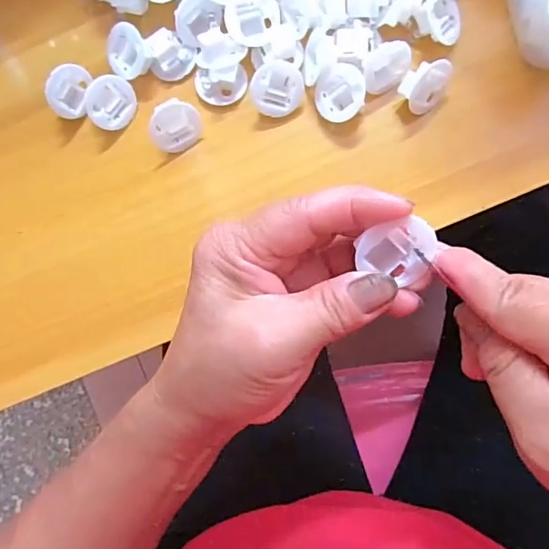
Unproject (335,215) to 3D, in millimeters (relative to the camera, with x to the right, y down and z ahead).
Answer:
(23, -23, 186)

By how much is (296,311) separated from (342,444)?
295 millimetres

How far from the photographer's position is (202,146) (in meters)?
0.314

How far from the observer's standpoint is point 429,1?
0.281m

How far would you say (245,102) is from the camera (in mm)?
311

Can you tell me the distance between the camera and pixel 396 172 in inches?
11.98

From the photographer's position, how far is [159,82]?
0.318 m

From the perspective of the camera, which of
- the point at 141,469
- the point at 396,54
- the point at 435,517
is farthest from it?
the point at 435,517

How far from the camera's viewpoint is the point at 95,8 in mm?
327

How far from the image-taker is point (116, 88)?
30.6 centimetres

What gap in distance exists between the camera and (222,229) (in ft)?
0.646

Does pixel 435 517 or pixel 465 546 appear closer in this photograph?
pixel 465 546

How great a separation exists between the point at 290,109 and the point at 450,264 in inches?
6.33

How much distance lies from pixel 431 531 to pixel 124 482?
0.191 metres

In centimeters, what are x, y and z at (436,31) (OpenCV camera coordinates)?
(9.7, -14.6, 28.8)

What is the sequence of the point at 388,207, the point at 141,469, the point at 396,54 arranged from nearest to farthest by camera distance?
the point at 388,207 → the point at 141,469 → the point at 396,54

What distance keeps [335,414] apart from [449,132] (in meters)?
0.260

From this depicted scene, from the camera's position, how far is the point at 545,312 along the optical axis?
170mm

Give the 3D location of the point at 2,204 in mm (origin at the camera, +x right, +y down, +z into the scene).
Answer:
(-180, -47, 322)

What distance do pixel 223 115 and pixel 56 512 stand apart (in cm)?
23.7

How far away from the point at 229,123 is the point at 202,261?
0.492ft

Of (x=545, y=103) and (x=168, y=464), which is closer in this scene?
(x=168, y=464)

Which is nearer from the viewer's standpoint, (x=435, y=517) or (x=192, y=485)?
(x=192, y=485)
